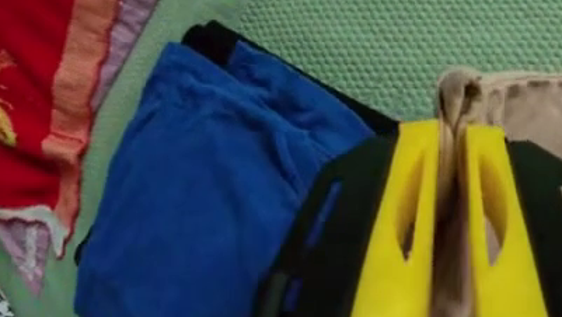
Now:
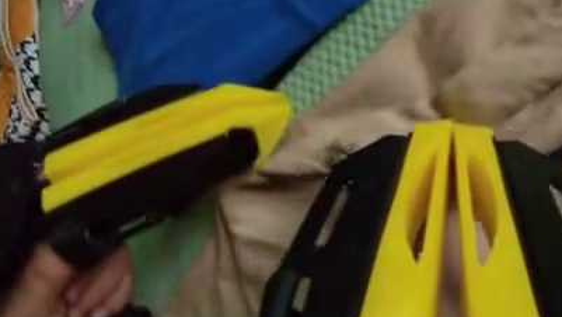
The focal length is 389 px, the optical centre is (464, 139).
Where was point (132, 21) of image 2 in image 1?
out of view
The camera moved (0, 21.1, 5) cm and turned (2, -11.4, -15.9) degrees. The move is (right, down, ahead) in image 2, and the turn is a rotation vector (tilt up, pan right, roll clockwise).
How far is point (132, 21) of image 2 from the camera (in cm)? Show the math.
Same point in image 1: out of view, so can't triangulate
Depth by eye ≈ 25.8 cm
